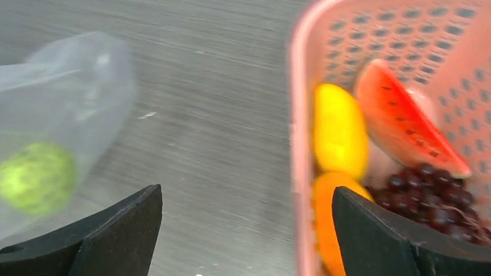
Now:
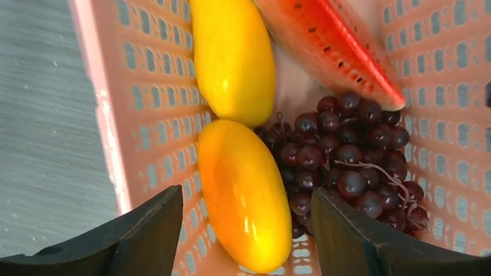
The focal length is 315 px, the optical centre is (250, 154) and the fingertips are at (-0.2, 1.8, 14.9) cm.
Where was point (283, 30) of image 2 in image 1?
[376, 120]
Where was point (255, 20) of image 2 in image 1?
[358, 111]
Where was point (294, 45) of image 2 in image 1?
[383, 131]
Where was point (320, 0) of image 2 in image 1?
[408, 100]
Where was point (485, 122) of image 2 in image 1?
out of view
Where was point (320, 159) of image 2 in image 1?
[410, 203]
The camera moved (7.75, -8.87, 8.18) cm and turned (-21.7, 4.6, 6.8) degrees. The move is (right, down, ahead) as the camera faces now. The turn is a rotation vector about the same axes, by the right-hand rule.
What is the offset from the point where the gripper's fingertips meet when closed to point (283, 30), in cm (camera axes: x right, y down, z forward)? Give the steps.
Same point in image 1: (376, 120)
Lens distortion: small
Corrected for the turn = (376, 120) rotated by (21.7, -4.6, -6.8) degrees = (349, -25)
Shift in x = 349 - 283 = 66 px
Pixels from centre = 349 - 250 = 99 px
Depth = (focal length * move right - pixels from centre * move ahead) / shift = (315 * 7.75 - 99 * 8.18) / 66 = (2441.25 - 809.82) / 66 = 1631.43 / 66 = 24.7 cm
Right of the camera = (x - centre x) * depth / focal length = (283 - 250) * 24.7 / 315 = 2.6 cm
Down from the camera = (y - centre y) * depth / focal length = (30 - 154) * 24.7 / 315 = -9.7 cm
Offset = (right, down, depth) - fingertips = (2.6, -9.7, 24.7) - (-0.2, 1.8, 14.9) = (2.8, -11.5, 9.8) cm
Is that point where the fingertips would close? no
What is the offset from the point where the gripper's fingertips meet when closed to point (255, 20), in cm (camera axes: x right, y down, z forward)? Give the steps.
Same point in image 1: (358, 111)
Lens distortion: small
Corrected for the turn = (358, 111) rotated by (21.7, -4.6, -6.8) degrees = (329, -34)
Shift in x = 329 - 255 = 74 px
Pixels from centre = 329 - 250 = 79 px
Depth = (focal length * move right - pixels from centre * move ahead) / shift = (315 * 7.75 - 79 * 8.18) / 74 = (2441.25 - 646.22) / 74 = 1795.03 / 74 = 24.3 cm
Right of the camera = (x - centre x) * depth / focal length = (255 - 250) * 24.3 / 315 = 0.4 cm
Down from the camera = (y - centre y) * depth / focal length = (20 - 154) * 24.3 / 315 = -10.3 cm
Offset = (right, down, depth) - fingertips = (0.4, -10.3, 24.3) - (-0.2, 1.8, 14.9) = (0.6, -12.1, 9.4) cm
Is that point where the fingertips would close? no
